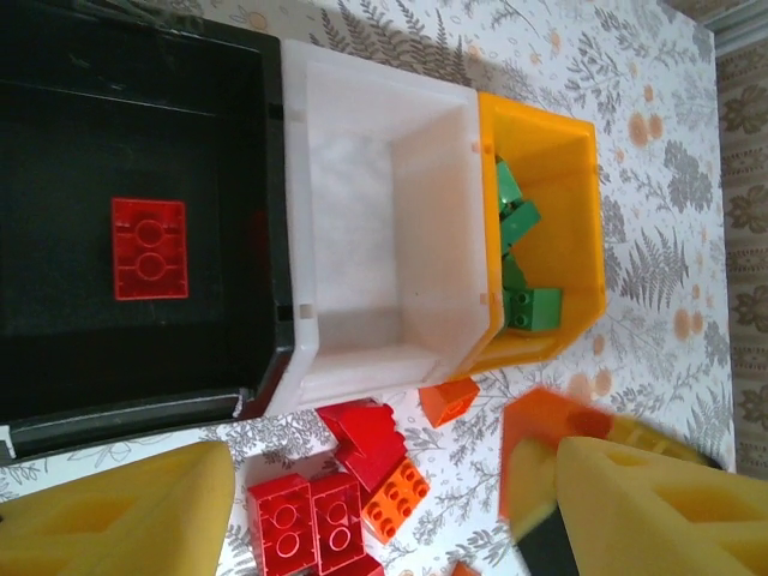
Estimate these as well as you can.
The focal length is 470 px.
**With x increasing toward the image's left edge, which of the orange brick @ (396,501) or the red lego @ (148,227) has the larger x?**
the red lego

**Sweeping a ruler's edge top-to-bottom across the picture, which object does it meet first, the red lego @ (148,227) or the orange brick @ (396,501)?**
the red lego

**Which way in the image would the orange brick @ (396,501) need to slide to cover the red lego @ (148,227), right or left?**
left

